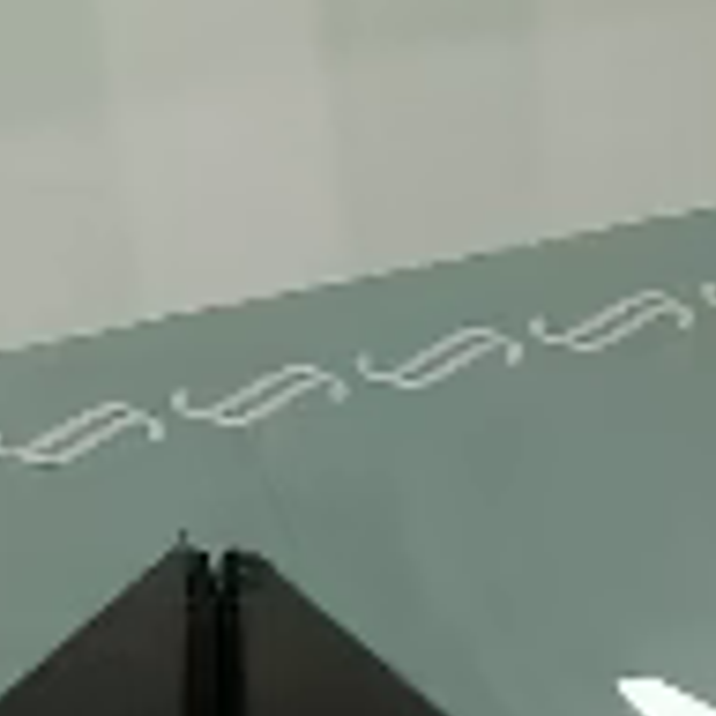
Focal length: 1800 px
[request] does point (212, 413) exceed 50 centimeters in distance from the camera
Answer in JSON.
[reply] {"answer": false}
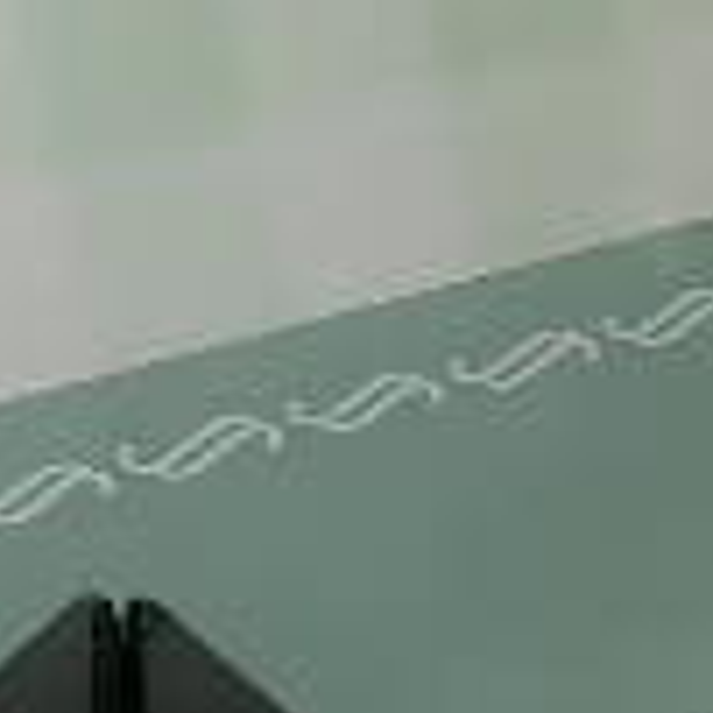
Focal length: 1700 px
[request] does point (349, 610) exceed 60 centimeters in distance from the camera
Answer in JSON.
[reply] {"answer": false}
